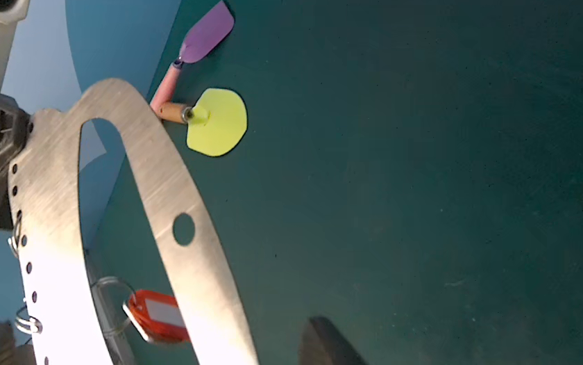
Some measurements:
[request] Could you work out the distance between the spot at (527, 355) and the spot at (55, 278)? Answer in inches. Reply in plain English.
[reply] The actual distance between the spot at (527, 355) and the spot at (55, 278) is close to 8.9 inches.
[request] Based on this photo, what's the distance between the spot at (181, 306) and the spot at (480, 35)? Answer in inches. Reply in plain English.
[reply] The distance of the spot at (181, 306) from the spot at (480, 35) is about 10.8 inches.
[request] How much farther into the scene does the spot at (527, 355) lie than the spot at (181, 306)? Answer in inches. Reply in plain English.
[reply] The depth of the spot at (527, 355) exceeds that of the spot at (181, 306) by 6.0 inches.
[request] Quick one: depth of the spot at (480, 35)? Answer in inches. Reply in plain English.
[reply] Looking through the camera, the spot at (480, 35) is about 13.0 inches away.
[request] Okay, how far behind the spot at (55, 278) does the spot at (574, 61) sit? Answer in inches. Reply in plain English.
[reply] The camera's distance to the spot at (574, 61) is greater than its distance to the spot at (55, 278) by 5.4 inches.
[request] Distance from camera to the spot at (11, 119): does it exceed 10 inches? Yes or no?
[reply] no
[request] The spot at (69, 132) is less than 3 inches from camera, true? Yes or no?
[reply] no
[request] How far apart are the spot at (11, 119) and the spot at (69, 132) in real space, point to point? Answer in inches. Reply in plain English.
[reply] The straight-line distance between the spot at (11, 119) and the spot at (69, 132) is 1.7 inches.
